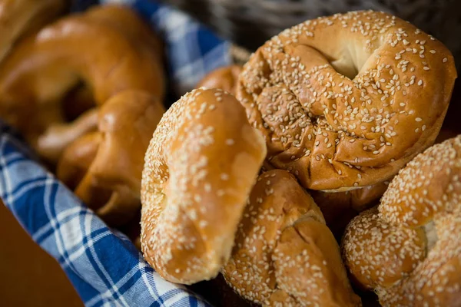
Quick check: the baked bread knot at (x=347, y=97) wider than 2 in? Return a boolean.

True

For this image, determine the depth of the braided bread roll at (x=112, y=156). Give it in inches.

Around 16.6 in.

